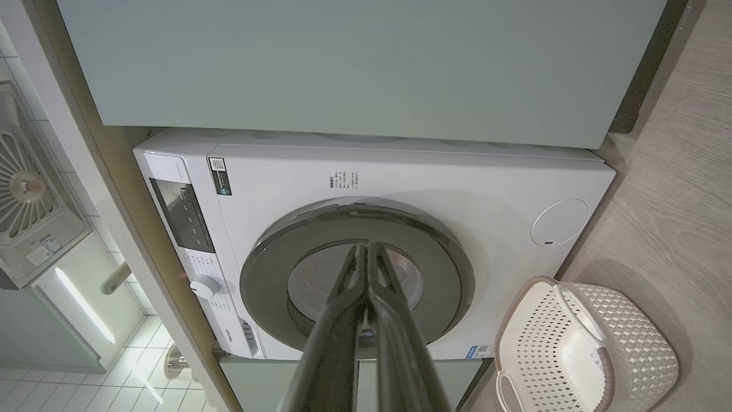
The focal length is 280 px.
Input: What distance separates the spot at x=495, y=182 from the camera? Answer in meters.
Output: Looks like 0.473 meters.
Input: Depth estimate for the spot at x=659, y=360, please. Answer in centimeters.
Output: Approximately 36.5 centimeters.
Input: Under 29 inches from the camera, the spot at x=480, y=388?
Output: No
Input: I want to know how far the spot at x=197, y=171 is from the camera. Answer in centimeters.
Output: 46.6 centimeters.
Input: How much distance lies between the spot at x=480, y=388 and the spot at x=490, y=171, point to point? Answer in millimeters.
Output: Best guess: 950 millimeters.
